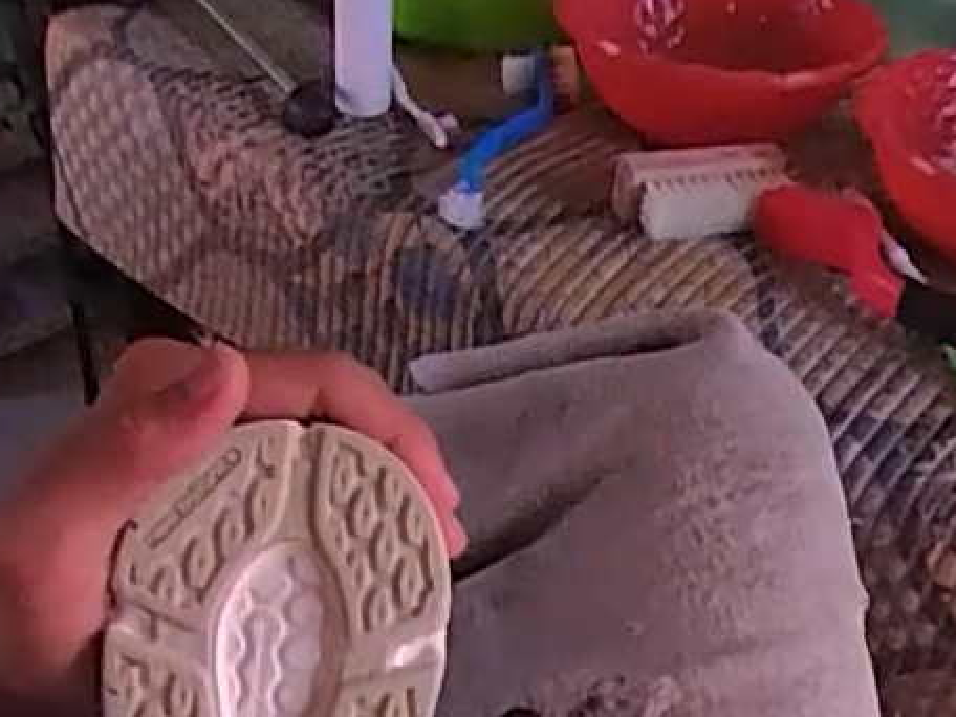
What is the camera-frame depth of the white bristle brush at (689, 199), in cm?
69.3
